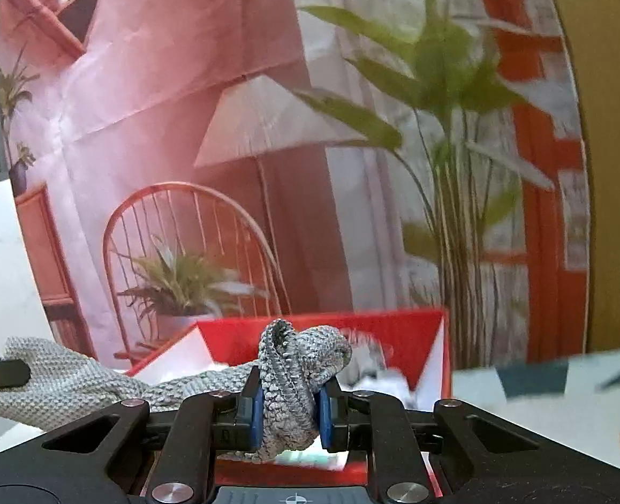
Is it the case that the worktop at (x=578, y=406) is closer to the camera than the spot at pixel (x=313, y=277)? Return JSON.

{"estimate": true}

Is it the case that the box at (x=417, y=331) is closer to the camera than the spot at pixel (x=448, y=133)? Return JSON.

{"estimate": true}

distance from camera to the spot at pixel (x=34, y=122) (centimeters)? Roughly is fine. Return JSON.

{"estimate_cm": 78}

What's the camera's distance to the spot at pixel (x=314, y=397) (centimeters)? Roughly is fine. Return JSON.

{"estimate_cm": 12}

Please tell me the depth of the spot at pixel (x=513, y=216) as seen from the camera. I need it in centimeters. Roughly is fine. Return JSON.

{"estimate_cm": 52}

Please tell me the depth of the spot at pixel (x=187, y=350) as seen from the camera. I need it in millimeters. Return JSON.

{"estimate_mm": 466}

